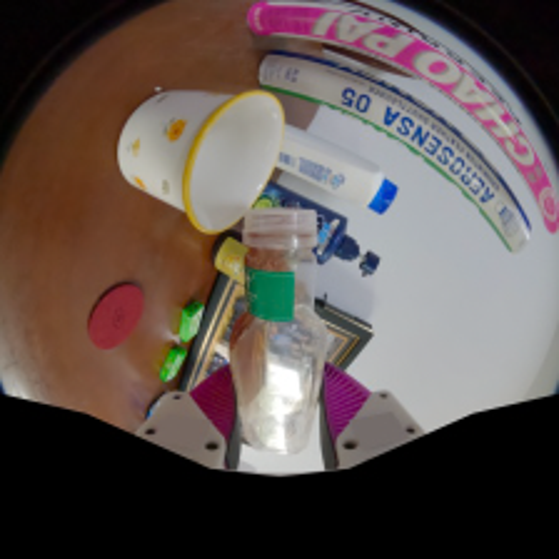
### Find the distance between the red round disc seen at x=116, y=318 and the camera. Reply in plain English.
The camera sees the red round disc seen at x=116, y=318 at a depth of 0.185 m.

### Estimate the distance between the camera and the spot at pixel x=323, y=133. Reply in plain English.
The camera sees the spot at pixel x=323, y=133 at a depth of 0.396 m.

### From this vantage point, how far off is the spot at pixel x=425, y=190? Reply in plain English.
In camera coordinates, the spot at pixel x=425, y=190 has a depth of 0.377 m.

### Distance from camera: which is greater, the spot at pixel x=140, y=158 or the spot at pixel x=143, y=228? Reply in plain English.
Comparing the spot at pixel x=143, y=228 and the spot at pixel x=140, y=158, the more distant object is the spot at pixel x=143, y=228.

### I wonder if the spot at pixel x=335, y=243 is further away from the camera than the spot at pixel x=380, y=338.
No

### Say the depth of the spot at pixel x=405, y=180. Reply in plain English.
The camera sees the spot at pixel x=405, y=180 at a depth of 0.384 m.

